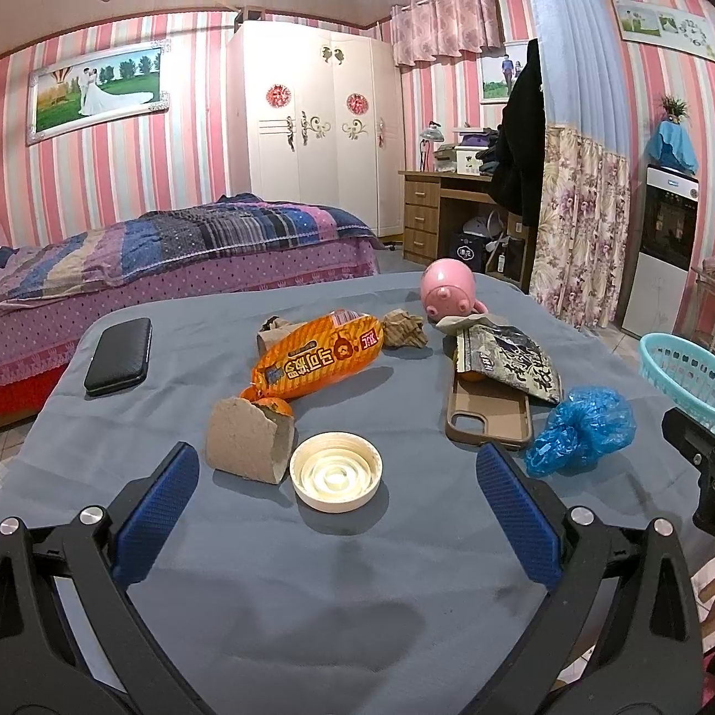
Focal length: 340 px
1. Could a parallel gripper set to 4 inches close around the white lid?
yes
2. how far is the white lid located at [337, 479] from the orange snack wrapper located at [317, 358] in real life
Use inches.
roughly 5 inches
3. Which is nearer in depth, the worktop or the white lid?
the worktop
